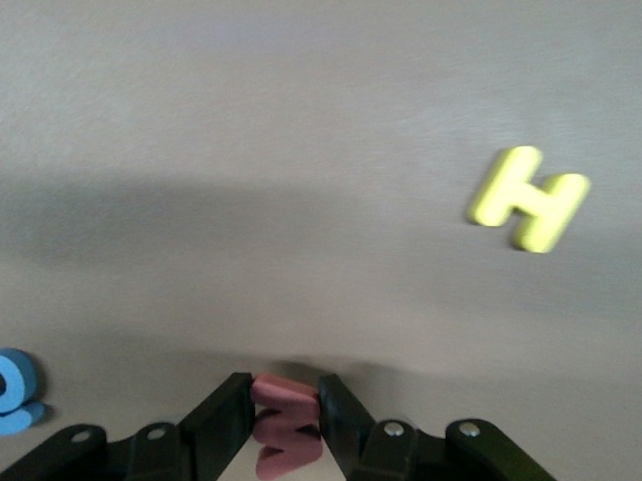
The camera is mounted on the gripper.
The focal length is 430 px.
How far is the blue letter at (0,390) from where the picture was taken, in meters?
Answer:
0.169 meters
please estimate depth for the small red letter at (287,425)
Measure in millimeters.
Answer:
144 millimeters
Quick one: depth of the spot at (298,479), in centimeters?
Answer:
17.6 centimeters
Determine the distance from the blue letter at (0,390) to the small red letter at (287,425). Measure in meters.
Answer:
0.118 meters
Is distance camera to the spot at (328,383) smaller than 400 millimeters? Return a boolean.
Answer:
true
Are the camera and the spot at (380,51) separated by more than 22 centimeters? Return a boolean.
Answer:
false
